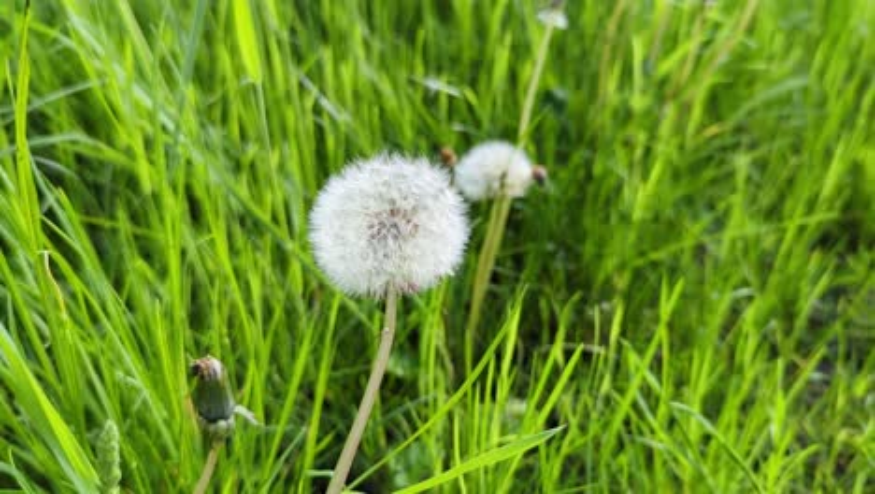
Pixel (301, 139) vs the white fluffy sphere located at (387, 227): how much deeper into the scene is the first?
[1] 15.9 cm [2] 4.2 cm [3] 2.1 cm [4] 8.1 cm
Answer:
1
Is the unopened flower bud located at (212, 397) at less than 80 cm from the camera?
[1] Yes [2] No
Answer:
1
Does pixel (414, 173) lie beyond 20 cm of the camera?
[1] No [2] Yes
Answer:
2
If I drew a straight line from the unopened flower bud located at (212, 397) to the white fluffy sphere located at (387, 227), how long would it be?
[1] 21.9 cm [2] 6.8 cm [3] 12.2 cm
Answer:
2
